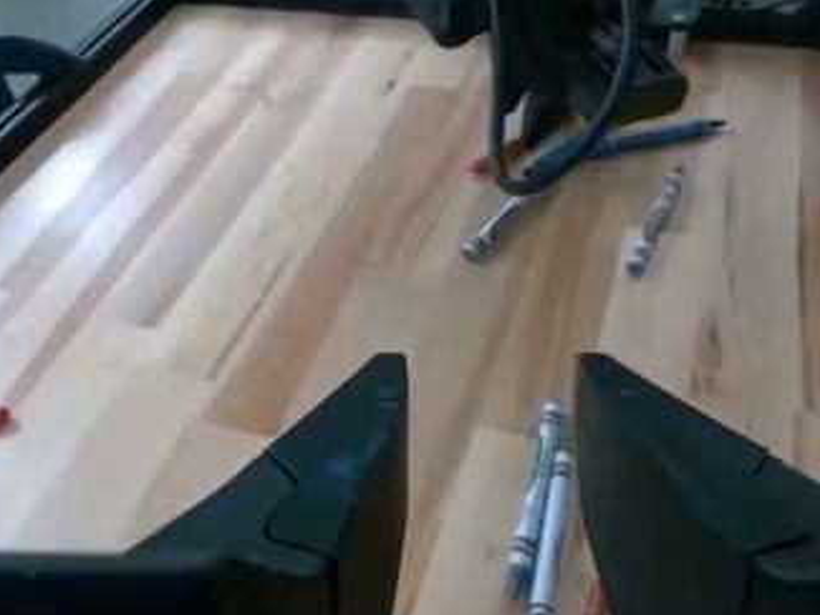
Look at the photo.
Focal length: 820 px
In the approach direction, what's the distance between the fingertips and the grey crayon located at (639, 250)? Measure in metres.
0.312 m
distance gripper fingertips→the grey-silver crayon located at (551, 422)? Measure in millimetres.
264 mm
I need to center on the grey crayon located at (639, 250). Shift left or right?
right
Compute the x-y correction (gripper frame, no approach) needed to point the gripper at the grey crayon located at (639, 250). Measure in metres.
0.103 m right, then 0.091 m down
